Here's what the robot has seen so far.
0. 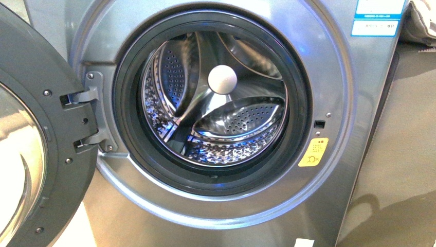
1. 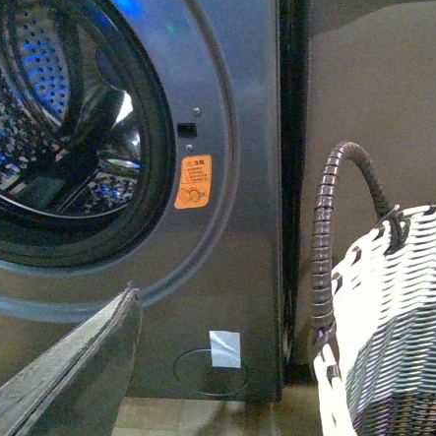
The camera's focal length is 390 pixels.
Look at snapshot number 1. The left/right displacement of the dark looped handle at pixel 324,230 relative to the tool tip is twenty-six millimetres to the right.
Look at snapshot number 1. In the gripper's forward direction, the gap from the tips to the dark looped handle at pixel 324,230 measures ninety-seven millimetres.
